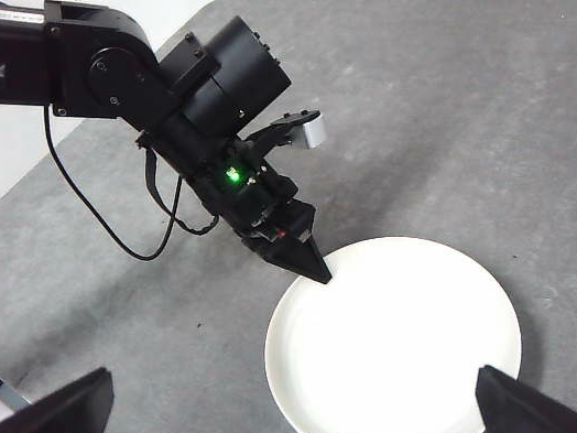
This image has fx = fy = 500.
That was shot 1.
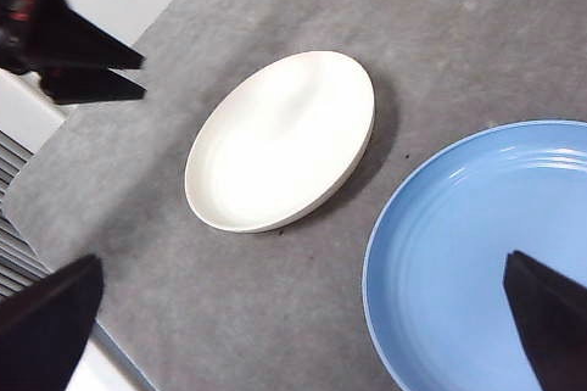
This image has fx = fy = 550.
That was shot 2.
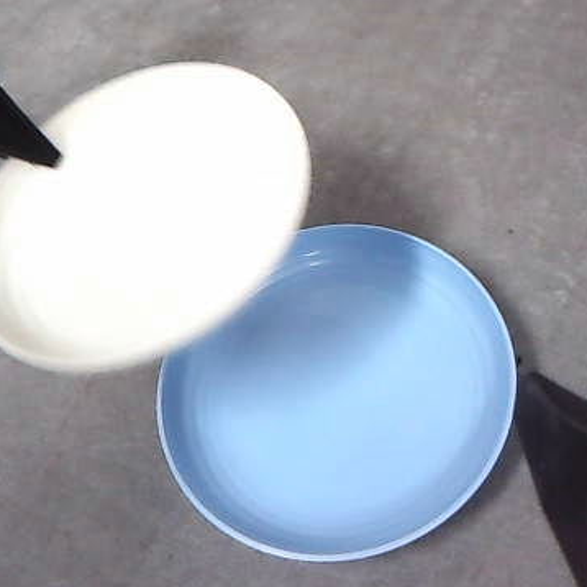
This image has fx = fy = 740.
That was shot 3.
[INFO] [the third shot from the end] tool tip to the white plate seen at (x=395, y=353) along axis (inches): 10
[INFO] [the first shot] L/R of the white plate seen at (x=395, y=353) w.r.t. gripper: right
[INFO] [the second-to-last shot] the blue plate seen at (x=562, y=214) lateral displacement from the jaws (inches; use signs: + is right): +6
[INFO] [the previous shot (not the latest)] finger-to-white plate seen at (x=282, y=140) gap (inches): 16
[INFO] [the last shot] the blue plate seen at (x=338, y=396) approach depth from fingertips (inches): 10
